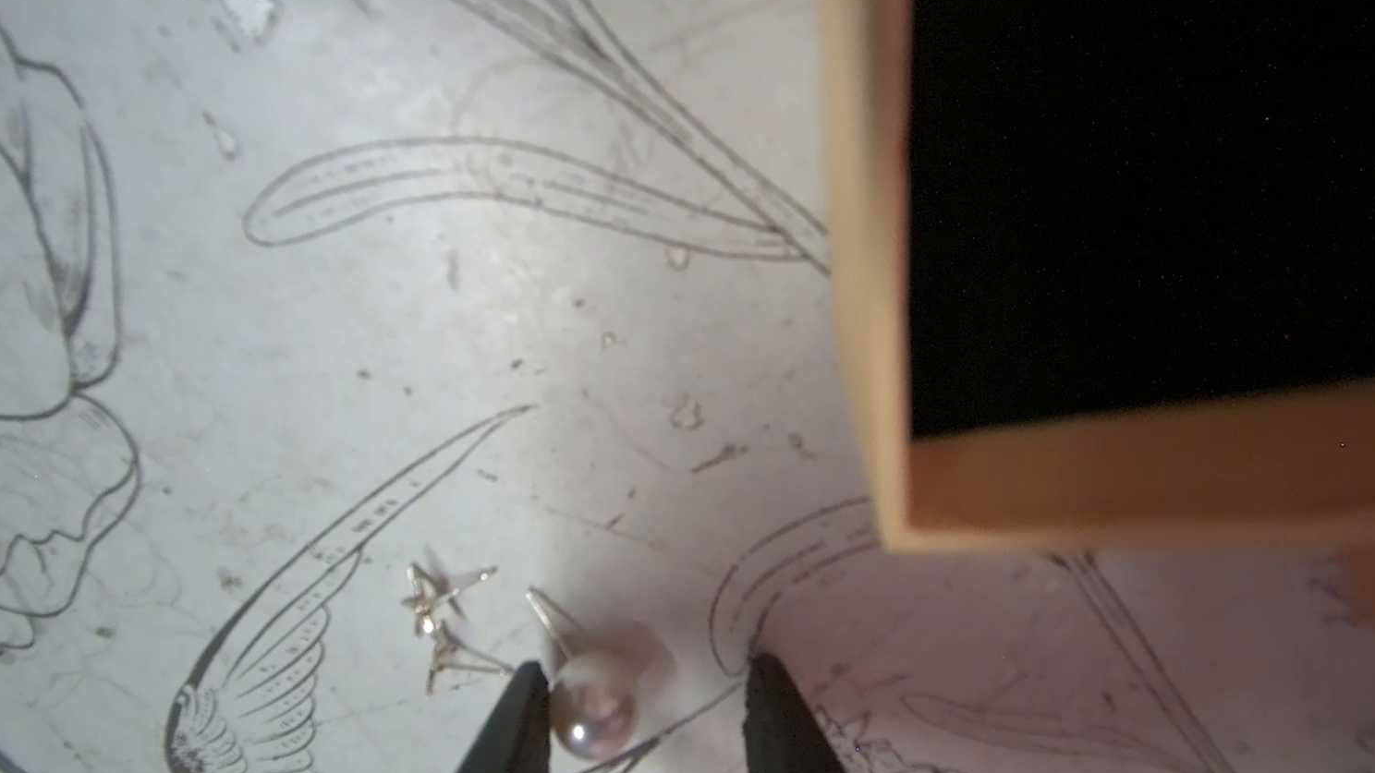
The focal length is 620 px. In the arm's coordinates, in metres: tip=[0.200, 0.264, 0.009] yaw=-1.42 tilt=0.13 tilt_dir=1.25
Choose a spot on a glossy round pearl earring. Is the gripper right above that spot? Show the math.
Glossy round pearl earring: pixel (591, 681)
Where the gripper would land: (653, 677)
Gap right in the image ≈ -0.010 m
Gap up in the image ≈ 0.002 m
Image right, in the arm's axes = (cos(yaw), sin(yaw)) = (cos(-1.42), sin(-1.42)) = (0.150, -0.989)
Image up, in the arm's axes = (-sin(yaw), cos(yaw)) = (0.989, 0.150)
Move = gap right × image right + gap up × image up = -0.010 × (0.150, -0.989) + 0.002 × (0.989, 0.150) = (0.000, 0.010) m
Goal = tip + move = (0.200, 0.264) + (0.000, 0.010) = (0.200, 0.274) m
Length of the move = √(0.000² + 0.010²) = 0.010 m
Lined up (within 0.02 m)? 0.010 < 0.02, so yes
